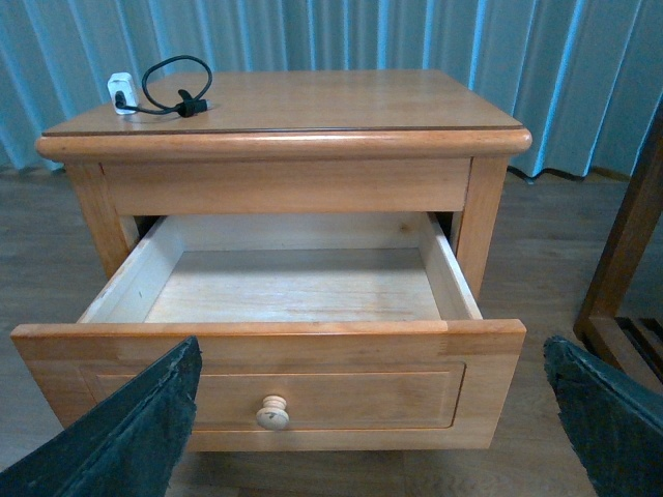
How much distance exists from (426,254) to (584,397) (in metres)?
0.444

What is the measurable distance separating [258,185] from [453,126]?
0.198 meters

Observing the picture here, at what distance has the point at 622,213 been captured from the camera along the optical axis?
0.719 meters

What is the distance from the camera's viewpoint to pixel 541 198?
1481mm

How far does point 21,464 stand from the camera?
63mm

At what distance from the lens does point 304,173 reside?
410mm

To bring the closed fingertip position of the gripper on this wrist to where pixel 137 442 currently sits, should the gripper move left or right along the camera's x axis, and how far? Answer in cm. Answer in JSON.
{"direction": "left", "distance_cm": 4.4}

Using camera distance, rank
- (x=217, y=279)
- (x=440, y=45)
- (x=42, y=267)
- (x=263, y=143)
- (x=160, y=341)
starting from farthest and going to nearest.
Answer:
(x=440, y=45), (x=42, y=267), (x=217, y=279), (x=263, y=143), (x=160, y=341)

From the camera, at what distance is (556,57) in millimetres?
1433

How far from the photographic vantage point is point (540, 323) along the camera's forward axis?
0.887 metres

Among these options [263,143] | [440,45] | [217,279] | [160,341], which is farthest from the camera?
[440,45]

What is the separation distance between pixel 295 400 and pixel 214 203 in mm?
219

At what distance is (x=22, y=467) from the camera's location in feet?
0.205

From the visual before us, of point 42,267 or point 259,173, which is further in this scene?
point 42,267

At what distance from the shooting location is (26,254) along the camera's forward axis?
3.801 feet

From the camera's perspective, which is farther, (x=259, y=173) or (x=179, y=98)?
(x=179, y=98)

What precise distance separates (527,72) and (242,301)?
1501 millimetres

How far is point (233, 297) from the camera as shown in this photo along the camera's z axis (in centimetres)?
49.0

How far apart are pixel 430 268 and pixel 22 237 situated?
129.5 cm

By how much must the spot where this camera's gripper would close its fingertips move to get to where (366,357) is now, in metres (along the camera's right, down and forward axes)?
(0.017, 0.054, 0.202)

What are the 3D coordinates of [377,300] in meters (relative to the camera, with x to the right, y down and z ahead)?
(0.053, 0.055, 0.483)

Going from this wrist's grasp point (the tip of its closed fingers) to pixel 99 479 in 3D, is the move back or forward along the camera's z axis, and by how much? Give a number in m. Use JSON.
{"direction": "back", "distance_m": 0.034}

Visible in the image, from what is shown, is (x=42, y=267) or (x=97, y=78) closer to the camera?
(x=42, y=267)

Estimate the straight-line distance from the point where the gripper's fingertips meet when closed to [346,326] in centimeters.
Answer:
19.7

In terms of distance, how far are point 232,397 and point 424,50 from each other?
145.9 centimetres

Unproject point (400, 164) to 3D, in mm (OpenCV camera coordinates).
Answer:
(67, -88, 405)

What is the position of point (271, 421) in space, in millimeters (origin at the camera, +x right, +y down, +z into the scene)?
(-45, 126, 308)
